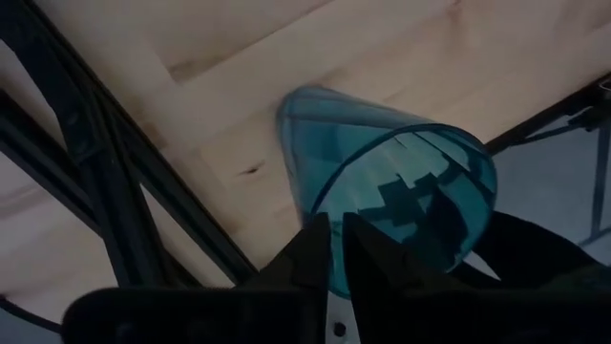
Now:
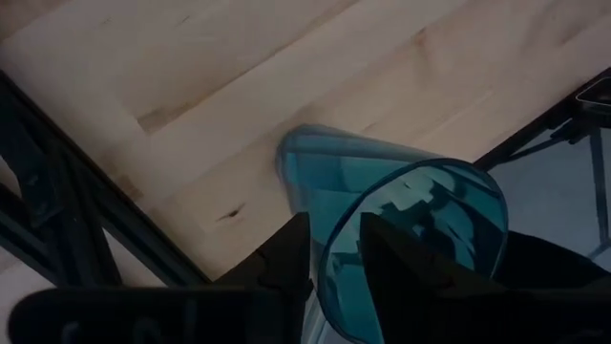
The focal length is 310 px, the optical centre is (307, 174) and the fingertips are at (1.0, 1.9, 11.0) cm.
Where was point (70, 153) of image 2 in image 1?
[102, 96]
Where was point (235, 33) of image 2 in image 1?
out of view
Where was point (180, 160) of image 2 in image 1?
[206, 113]
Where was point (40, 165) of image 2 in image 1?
[78, 103]
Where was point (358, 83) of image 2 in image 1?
[383, 52]
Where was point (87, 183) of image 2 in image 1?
[118, 128]
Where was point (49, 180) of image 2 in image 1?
[87, 118]
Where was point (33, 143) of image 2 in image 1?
[72, 82]
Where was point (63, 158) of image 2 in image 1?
[97, 100]
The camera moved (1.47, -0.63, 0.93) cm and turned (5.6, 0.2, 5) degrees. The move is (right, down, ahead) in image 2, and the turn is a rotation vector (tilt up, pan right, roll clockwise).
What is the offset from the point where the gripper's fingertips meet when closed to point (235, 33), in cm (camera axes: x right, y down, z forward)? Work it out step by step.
In image 1: out of view, so can't triangulate
Depth by eye: about 22.7 cm
Right of the camera = (x - centre x) * depth / focal length = (235 - 307) * 22.7 / 310 = -5.3 cm
Down from the camera = (y - centre y) * depth / focal length = (33 - 174) * 22.7 / 310 = -10.3 cm
Offset = (right, down, depth) - fingertips = (-5.3, -10.3, 22.7) - (1.0, 1.9, 11.0) = (-6.3, -12.2, 11.7) cm
Between the fingers? no
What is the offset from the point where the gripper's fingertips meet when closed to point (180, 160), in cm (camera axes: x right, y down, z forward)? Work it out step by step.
In image 1: (206, 113)
Lens distortion: small
With the camera's turn undone = (206, 113) rotated by (-5.6, -0.2, -5) degrees = (203, 153)
Disparity in x = 203 - 180 = 23 px
Pixels from centre = 203 - 307 = -104 px
Depth = (focal length * move right - pixels from centre * move ahead) / disparity = (310 * 1.47 - (-104) * 0.93) / 23 = (455.7 - (-96.72)) / 23 = 552.42 / 23 = 24.0 cm
Right of the camera = (x - centre x) * depth / focal length = (180 - 307) * 24.0 / 310 = -9.8 cm
Down from the camera = (y - centre y) * depth / focal length = (160 - 174) * 24.0 / 310 = -1.1 cm
Offset = (right, down, depth) - fingertips = (-9.8, -1.1, 24.0) - (1.0, 1.9, 11.0) = (-10.8, -3.0, 13.0) cm
Between the fingers? no
